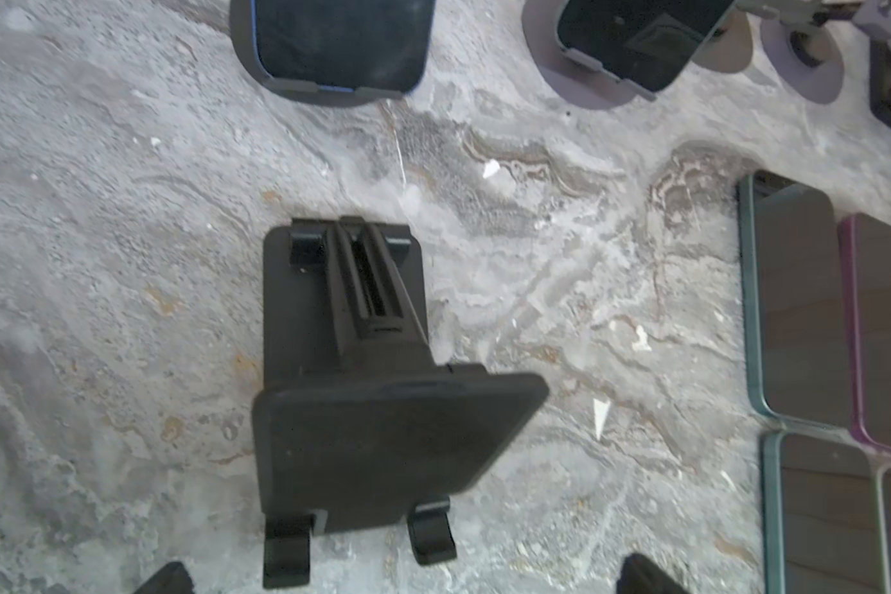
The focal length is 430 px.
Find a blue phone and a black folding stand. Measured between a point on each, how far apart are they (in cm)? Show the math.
Blue phone: pixel (343, 10), depth ≈ 16.2 cm
Black folding stand: pixel (366, 404), depth ≈ 8.6 cm
Difference in the image plane ≈ 12.7 cm
Depth difference = 16.2 - 8.6 = 7.6 cm
Straight-line distance = √(difference in the image plane² + depth difference²) = √(12.7² + 7.6²) = 14.8 cm
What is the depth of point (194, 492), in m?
0.158
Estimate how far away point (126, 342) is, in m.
0.162
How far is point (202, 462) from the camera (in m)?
0.161
